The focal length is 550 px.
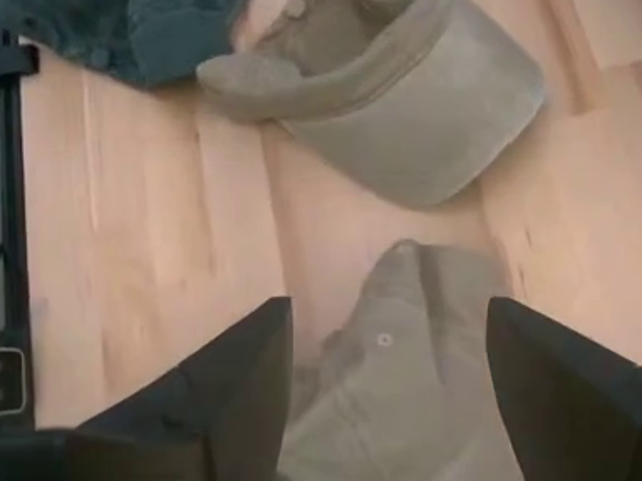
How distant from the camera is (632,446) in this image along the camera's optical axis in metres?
0.062

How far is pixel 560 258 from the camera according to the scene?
0.325 m

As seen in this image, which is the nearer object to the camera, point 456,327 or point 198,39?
point 456,327

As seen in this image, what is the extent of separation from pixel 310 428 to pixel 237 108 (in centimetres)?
21.2

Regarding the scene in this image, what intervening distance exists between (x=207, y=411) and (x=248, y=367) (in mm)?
11

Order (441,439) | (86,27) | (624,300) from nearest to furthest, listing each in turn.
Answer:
1. (441,439)
2. (624,300)
3. (86,27)

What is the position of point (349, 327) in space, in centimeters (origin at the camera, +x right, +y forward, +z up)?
(1.6, 30.3, -4.8)

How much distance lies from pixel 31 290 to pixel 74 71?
0.587 feet

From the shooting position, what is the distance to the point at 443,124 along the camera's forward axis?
317 mm

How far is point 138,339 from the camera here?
38.4 centimetres

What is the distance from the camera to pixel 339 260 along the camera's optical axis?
1.179ft

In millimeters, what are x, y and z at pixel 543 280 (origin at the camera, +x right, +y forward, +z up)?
(136, 326, -25)

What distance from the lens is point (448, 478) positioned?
273 mm

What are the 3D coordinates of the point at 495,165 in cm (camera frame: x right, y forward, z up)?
(11.3, 34.6, 4.9)

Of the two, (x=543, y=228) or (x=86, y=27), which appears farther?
(x=86, y=27)

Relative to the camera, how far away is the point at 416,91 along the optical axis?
0.321m

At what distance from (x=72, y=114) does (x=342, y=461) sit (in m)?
0.339

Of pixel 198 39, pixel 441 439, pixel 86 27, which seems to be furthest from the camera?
pixel 86 27

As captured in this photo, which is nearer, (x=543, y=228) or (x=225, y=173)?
(x=543, y=228)

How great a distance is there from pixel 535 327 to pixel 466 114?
0.246 metres

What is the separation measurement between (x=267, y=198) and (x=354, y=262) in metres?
0.077

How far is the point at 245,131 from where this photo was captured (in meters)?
0.396

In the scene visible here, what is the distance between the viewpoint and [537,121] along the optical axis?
13.58 inches
